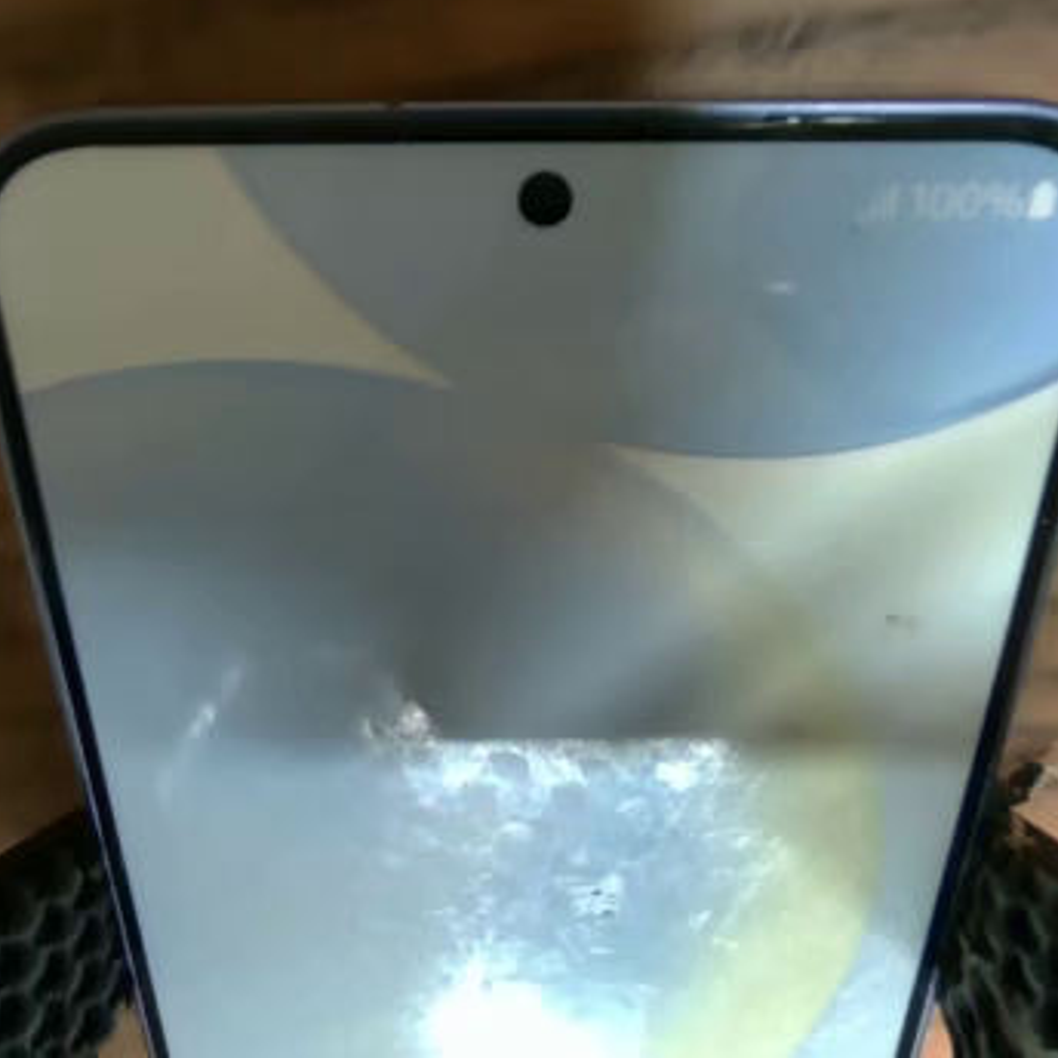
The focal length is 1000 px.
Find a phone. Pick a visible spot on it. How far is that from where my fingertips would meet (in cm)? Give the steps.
Where the fingertips would meet: at (484, 859), depth ≈ 9.5 cm
Phone: at (542, 413), depth ≈ 6.8 cm
Ahead = object depth − fingertip depth = 6.8 − 9.5 = -2.7 cm
Right of the fingertips ≈ 0.4 cm
Down from the fingertips ≈ -4.0 cm
Distance = √(ahead² + right² + down²) = √((-2.7)² + 0.4² + (-4.0)²) = 4.8 cm
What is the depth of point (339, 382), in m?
0.07
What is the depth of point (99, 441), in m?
0.07
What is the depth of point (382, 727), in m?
0.08
